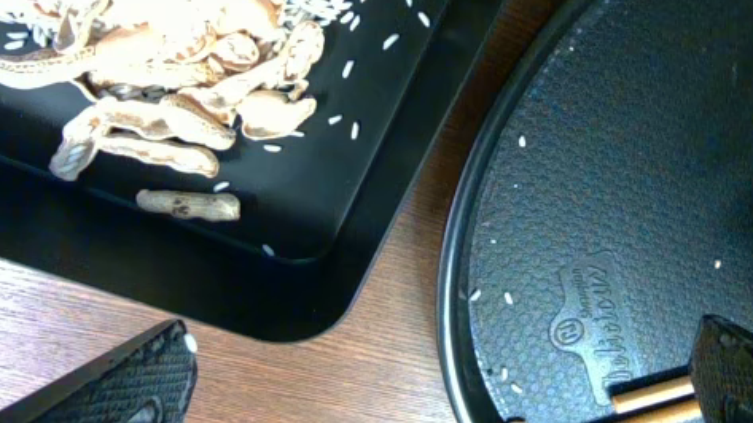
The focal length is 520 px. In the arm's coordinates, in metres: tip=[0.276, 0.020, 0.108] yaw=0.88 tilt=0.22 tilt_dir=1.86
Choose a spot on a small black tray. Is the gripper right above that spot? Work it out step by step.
Small black tray: pixel (400, 115)
Spot straight below the gripper: (410, 194)
Offset right in the image ≈ -0.002 m
Offset up in the image ≈ 0.022 m
Image right, in the arm's axes = (cos(yaw), sin(yaw)) = (cos(0.88), sin(0.88)) = (0.637, 0.771)
Image up, in the arm's axes = (-sin(yaw), cos(yaw)) = (-0.771, 0.637)
Move = offset right × image right + offset up × image up = -0.002 × (0.637, 0.771) + 0.022 × (-0.771, 0.637) = (-0.018, 0.012) m
Target = tip + move = (0.276, 0.020) + (-0.018, 0.012) = (0.258, 0.032) m
Length of the move = √((-0.018)² + 0.012²) = 0.022 m
Lined up (within 0.02 m)? 0.022 ≥ 0.02, so no
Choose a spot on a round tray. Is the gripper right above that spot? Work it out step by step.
Round tray: pixel (733, 115)
Spot straight below the gripper: (410, 194)
Offset right in the image ≈ 0.141 m
Offset up in the image ≈ 0.021 m
Image right, in the arm's axes = (cos(yaw), sin(yaw)) = (cos(0.88), sin(0.88)) = (0.637, 0.771)
Image up, in the arm's axes = (-sin(yaw), cos(yaw)) = (-0.771, 0.637)
Move = offset right × image right + offset up × image up = 0.141 × (0.637, 0.771) + 0.021 × (-0.771, 0.637) = (0.074, 0.122) m
Target = tip + move = (0.276, 0.020) + (0.074, 0.122) = (0.350, 0.142) m
Length of the move = √(0.074² + 0.122²) = 0.143 m
Lined up (within 0.02 m)? 0.143 ≥ 0.02, so no
